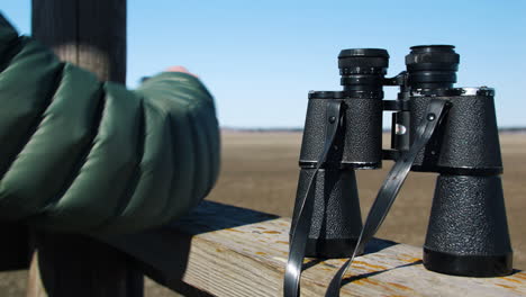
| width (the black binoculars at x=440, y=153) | 0.198 meters. |
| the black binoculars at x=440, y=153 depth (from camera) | 0.660 meters. |
